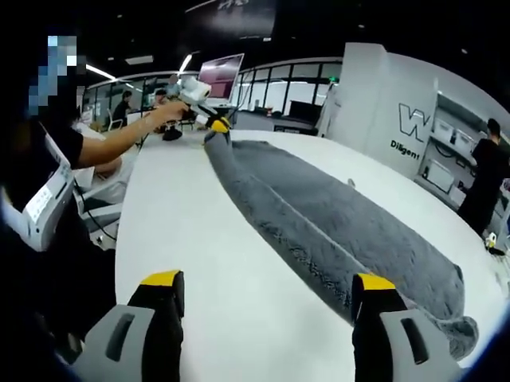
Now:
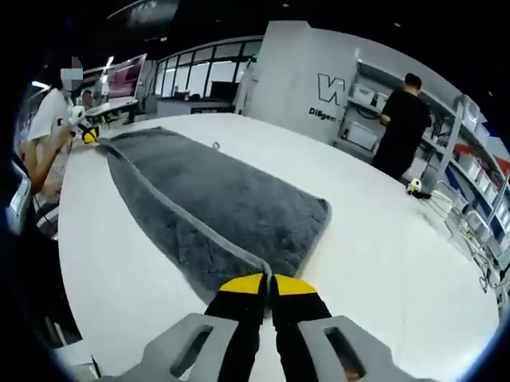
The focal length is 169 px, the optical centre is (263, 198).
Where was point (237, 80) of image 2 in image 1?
[318, 103]
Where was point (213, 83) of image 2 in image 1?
[293, 102]
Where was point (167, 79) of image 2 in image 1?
[243, 92]
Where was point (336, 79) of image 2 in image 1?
[416, 110]
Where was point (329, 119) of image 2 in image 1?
[410, 155]
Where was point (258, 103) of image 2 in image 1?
[342, 129]
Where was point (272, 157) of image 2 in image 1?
[404, 208]
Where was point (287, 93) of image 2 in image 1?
[370, 122]
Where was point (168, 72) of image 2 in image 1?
[244, 86]
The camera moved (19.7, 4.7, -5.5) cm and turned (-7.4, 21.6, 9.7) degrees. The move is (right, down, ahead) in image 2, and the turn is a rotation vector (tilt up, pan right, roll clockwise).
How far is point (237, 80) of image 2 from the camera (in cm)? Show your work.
Match in image 1: (318, 103)
Lens distortion: too large to triangulate
Depth: about 326.5 cm
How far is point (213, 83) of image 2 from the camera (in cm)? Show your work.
Match in image 1: (293, 102)
Lens distortion: too large to triangulate
Depth: about 332.6 cm
